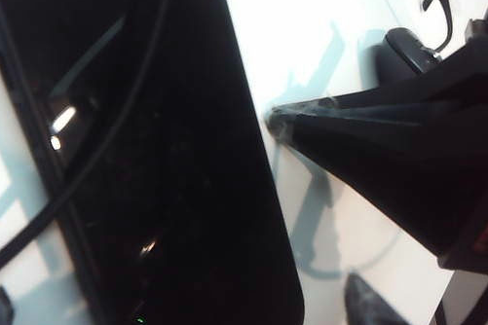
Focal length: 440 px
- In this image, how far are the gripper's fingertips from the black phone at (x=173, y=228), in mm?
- 41 millimetres.
